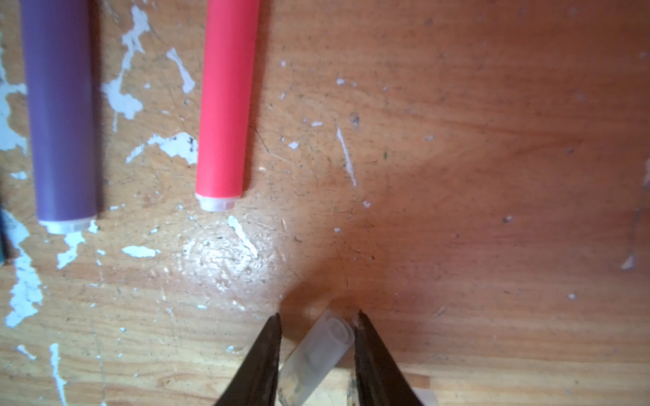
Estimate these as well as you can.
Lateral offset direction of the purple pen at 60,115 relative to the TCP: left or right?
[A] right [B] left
[B] left
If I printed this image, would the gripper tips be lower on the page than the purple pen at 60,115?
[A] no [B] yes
[B] yes
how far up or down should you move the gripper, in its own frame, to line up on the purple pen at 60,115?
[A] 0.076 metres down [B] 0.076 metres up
[B] 0.076 metres up
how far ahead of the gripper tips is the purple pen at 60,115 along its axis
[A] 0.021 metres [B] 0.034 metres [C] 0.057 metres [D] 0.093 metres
[A] 0.021 metres
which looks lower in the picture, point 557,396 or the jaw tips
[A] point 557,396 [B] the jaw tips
[A] point 557,396
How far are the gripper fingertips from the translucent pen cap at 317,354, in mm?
9 millimetres.
